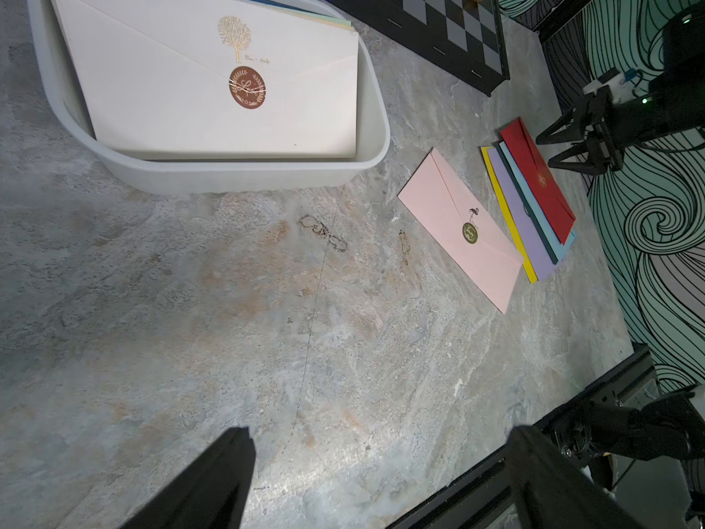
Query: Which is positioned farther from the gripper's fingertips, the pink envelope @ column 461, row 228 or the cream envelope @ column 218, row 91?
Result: pink envelope
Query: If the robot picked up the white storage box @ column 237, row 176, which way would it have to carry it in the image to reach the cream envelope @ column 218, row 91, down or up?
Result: up
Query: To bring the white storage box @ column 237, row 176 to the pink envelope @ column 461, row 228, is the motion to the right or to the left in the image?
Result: right
